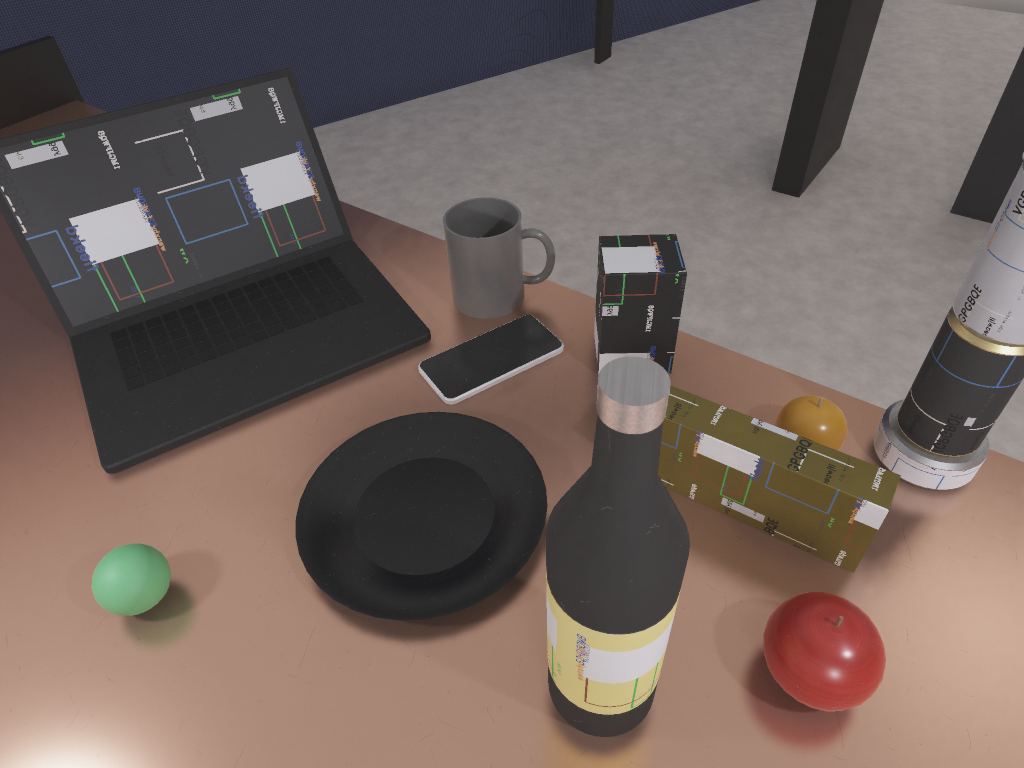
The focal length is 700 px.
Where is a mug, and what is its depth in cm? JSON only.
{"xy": [489, 260], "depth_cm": 74.9}
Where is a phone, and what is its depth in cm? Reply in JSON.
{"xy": [489, 358], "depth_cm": 74.3}
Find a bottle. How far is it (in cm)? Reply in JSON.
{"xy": [615, 561], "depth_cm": 33.9}
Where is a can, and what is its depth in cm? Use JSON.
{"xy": [960, 390], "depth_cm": 54.2}
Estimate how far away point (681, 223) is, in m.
2.425
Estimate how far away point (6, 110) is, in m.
1.238
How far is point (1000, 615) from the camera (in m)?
0.526
